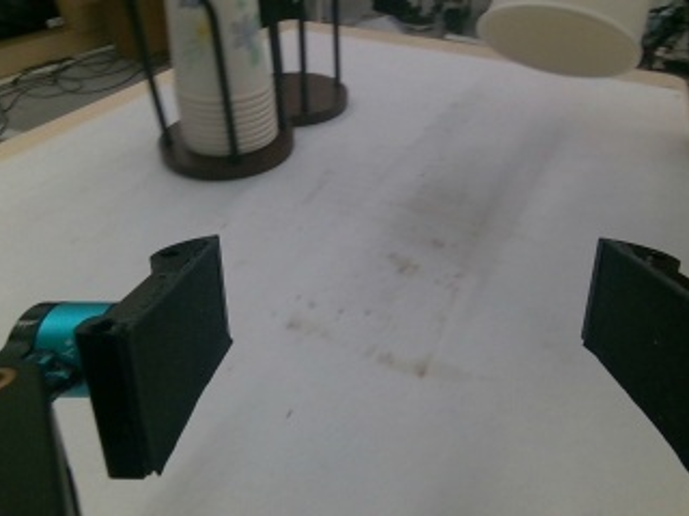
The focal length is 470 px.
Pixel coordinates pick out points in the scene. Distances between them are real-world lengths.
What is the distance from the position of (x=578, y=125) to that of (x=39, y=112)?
1.982 m

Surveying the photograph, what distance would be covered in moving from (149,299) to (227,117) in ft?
0.896

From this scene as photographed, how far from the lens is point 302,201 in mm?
326

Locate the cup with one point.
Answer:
[563,33]

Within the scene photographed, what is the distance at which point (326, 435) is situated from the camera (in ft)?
0.631

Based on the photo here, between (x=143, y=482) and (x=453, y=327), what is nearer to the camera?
(x=143, y=482)

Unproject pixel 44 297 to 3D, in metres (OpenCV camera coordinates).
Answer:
(-0.161, 0.021, 0.255)

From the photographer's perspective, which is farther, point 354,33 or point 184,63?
point 354,33

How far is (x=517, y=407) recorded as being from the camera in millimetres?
200

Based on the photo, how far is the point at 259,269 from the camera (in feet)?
0.893

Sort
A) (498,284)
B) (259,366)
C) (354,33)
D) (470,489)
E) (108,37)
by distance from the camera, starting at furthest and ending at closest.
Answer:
(108,37) → (354,33) → (498,284) → (259,366) → (470,489)

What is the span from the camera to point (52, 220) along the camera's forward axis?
0.310 m

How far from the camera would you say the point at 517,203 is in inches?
12.82

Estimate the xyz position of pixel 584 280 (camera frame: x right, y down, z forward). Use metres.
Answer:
(0.139, 0.013, 0.263)

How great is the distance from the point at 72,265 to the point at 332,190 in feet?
0.560

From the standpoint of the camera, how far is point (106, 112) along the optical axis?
17.41 inches

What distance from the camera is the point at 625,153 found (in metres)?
0.389

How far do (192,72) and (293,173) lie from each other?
0.317 ft
